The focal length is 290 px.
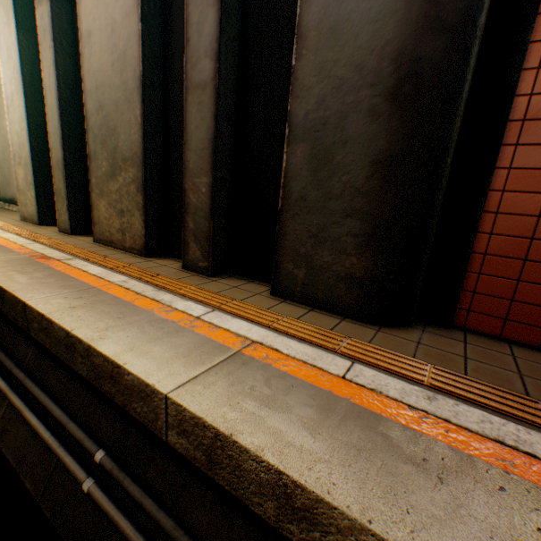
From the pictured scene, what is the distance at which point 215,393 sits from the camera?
1634 millimetres

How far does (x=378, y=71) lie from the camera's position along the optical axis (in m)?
2.41

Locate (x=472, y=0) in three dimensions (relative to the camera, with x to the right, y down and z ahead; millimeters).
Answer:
(1481, -1977, 2143)

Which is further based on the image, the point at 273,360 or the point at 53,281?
the point at 53,281

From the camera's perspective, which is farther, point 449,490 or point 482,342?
point 482,342

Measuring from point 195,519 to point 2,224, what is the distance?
756 cm

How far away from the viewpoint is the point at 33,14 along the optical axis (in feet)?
19.3

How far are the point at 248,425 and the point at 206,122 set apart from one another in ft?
11.0

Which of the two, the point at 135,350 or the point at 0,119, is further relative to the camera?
the point at 0,119

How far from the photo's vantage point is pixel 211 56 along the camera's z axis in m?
3.30

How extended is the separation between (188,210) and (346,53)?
2.49m

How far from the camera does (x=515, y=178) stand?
2.48m

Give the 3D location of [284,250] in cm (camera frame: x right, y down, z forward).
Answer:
(16, -21, 317)

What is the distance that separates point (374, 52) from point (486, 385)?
8.84 feet

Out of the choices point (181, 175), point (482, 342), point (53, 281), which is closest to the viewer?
point (482, 342)

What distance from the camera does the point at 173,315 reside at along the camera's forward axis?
2611mm

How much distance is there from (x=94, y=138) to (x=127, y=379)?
4.73 meters

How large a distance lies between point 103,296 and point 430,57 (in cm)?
355

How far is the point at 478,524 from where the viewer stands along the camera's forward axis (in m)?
1.06

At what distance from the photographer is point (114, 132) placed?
4547 mm

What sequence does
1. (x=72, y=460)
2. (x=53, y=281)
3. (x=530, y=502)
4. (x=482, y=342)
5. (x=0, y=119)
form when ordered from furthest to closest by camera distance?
(x=0, y=119)
(x=53, y=281)
(x=482, y=342)
(x=72, y=460)
(x=530, y=502)

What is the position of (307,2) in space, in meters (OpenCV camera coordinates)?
(0.33, -2.42, 2.64)

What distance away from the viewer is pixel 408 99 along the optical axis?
2331mm
